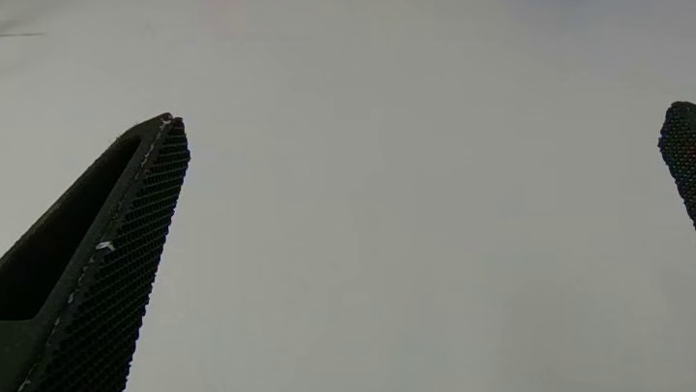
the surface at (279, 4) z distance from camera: 0.490 m
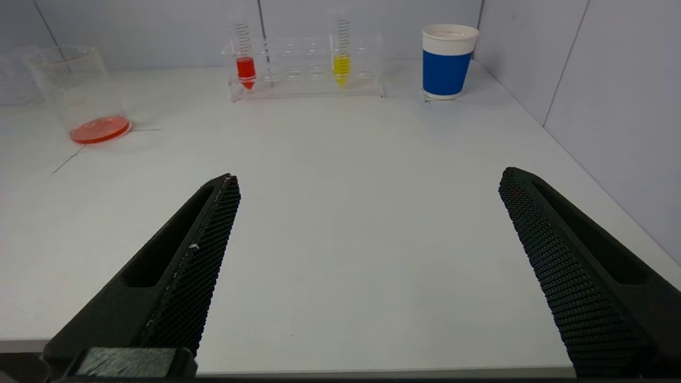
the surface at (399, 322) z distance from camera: 0.236 m
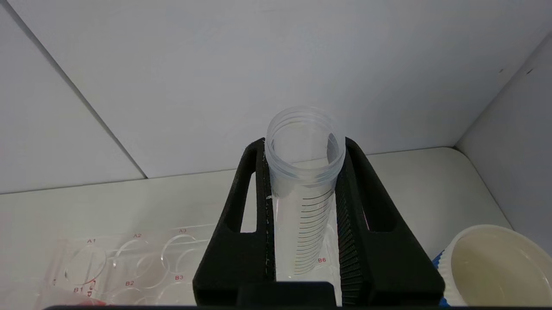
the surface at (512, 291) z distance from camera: 0.206 m
